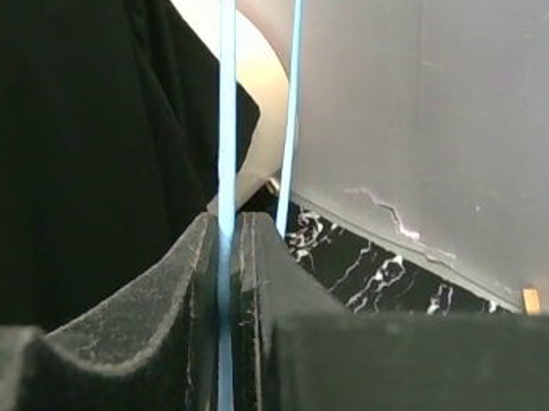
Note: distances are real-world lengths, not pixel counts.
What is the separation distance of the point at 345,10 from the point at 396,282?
283 mm

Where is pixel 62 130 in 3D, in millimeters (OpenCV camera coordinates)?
(-129, -46, 373)

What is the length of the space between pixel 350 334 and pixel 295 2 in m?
0.539

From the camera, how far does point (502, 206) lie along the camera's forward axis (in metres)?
0.552

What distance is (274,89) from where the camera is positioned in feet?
2.027

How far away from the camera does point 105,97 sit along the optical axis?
0.401 m

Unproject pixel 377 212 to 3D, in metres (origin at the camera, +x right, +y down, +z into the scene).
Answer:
(0.112, 0.007, 0.685)

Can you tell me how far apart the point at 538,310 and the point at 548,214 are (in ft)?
0.358

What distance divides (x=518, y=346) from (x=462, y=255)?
0.626 metres

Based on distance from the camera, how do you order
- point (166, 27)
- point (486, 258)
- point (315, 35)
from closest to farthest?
point (166, 27) < point (315, 35) < point (486, 258)

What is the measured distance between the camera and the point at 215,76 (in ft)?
1.720

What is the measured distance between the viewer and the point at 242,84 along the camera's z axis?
0.595 metres

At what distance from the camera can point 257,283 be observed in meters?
0.099

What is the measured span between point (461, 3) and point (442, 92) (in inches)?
3.44

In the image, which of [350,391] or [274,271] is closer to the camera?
[350,391]

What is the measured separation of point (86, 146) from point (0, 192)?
0.236ft

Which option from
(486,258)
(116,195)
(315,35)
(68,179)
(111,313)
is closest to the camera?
(111,313)

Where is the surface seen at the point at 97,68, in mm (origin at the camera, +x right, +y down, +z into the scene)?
(-116, -89, 398)

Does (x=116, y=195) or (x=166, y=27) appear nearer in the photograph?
(x=116, y=195)

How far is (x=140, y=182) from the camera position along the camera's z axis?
42.1cm

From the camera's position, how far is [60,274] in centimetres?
37.7

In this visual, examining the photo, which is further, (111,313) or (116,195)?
(116,195)

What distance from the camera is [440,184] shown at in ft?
1.932
